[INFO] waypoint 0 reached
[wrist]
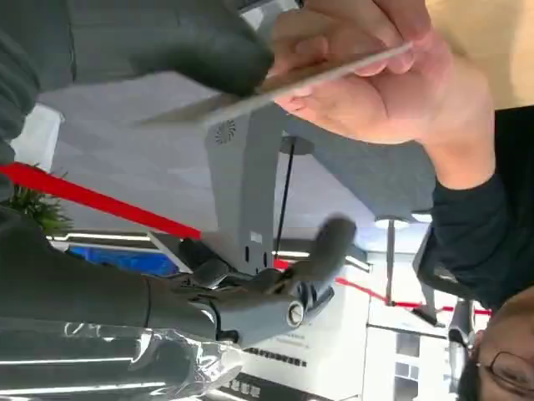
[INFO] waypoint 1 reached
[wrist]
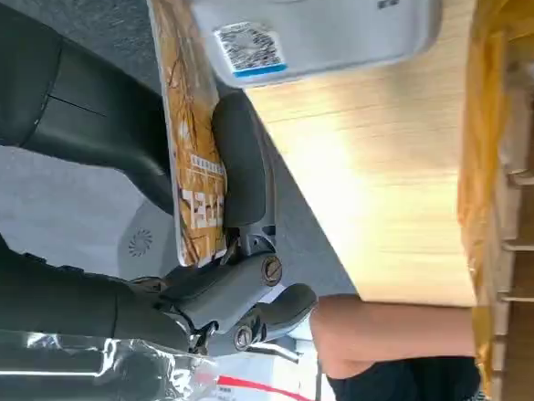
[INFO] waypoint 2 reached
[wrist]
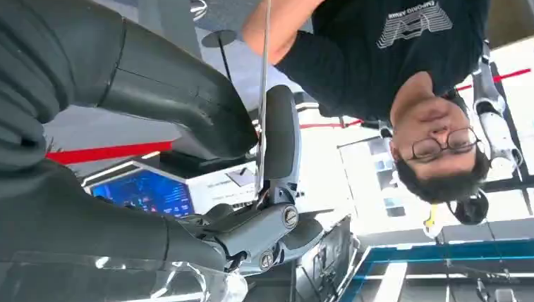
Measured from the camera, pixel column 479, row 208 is 5.6 ft away.
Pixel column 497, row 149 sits 4.8 ft from the camera.
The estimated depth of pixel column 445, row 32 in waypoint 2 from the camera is 2.6 ft.
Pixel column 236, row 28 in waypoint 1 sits 0.5 ft from the camera.
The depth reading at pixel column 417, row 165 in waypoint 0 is 8.4 ft.
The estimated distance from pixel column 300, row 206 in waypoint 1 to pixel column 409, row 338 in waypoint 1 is 4.9 ft.
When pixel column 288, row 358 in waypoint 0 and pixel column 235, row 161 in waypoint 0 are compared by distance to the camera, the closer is pixel column 235, row 161 in waypoint 0.
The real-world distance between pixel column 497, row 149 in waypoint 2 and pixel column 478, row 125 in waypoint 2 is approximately 0.5 ft.
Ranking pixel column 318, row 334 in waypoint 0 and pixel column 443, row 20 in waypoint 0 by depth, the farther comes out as pixel column 318, row 334 in waypoint 0.
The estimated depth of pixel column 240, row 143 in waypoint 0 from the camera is 4.0 ft.
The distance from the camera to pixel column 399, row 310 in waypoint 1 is 1.7 ft.
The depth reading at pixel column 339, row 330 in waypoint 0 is 17.2 ft.
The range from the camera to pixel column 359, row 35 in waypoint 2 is 2.5 ft.
